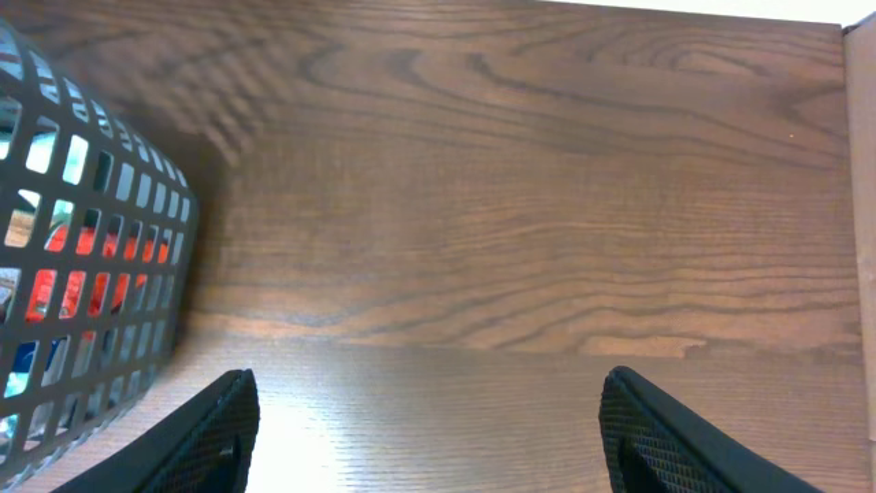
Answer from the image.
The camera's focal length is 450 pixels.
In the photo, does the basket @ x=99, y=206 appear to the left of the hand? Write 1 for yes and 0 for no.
1

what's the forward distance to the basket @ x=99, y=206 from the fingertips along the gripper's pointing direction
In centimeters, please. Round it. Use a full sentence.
Looking down the gripper's axis, the fingertips are behind the basket @ x=99, y=206 by 18 cm.

